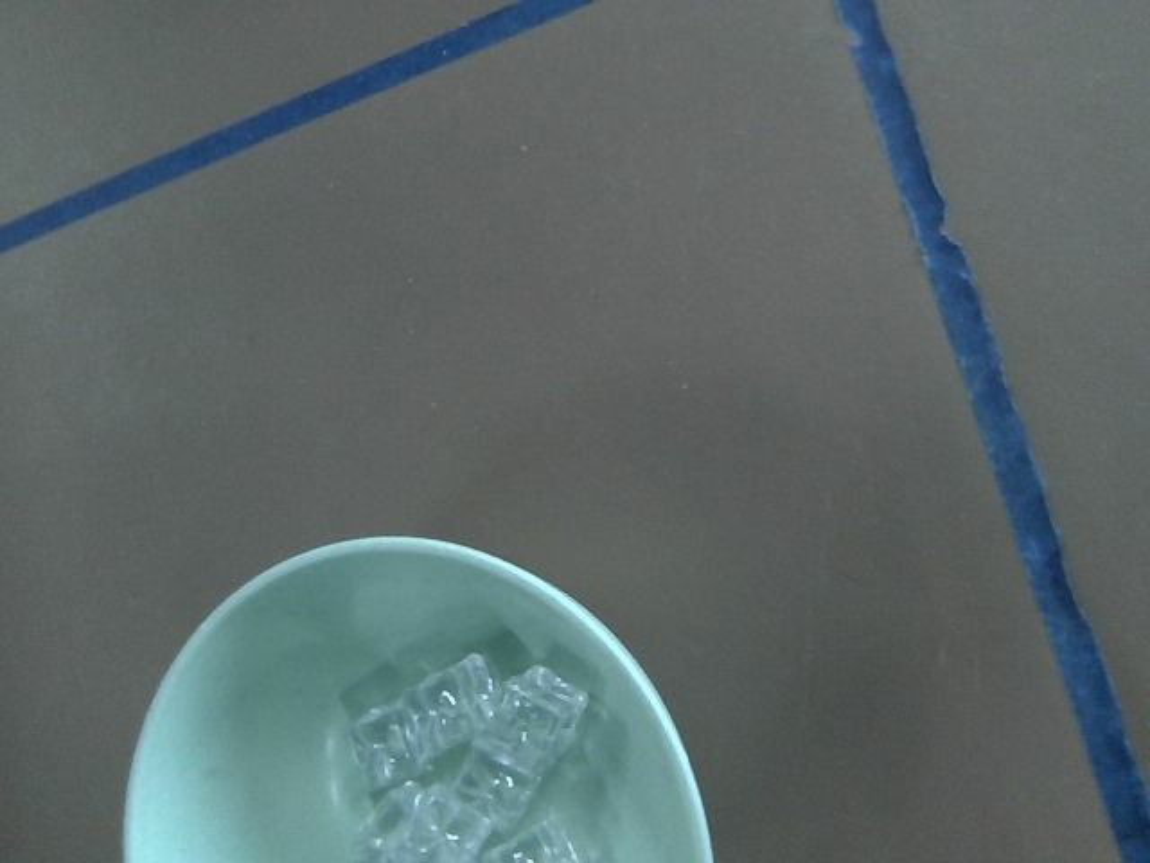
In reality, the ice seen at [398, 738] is 19 mm wide.
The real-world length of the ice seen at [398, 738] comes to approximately 43 mm.
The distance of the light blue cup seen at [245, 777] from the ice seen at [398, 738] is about 39 mm.
